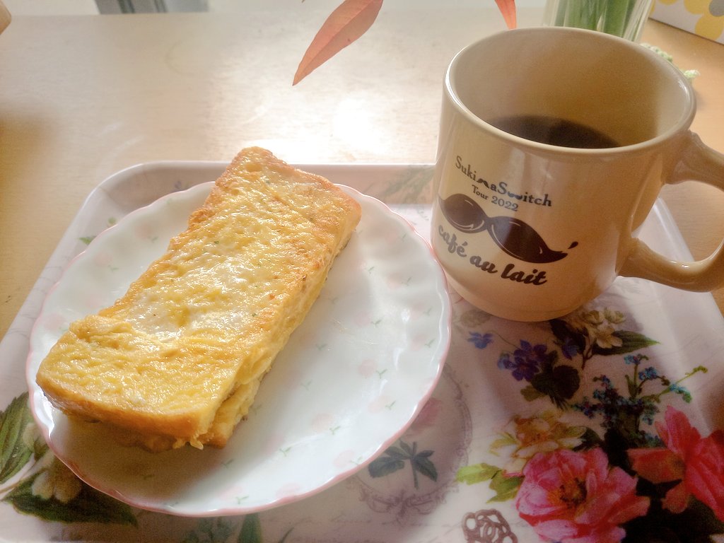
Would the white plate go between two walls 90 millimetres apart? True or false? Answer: false
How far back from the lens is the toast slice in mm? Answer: 252 millimetres
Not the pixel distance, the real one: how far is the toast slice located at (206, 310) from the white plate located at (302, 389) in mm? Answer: 46 millimetres
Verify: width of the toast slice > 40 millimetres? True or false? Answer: true
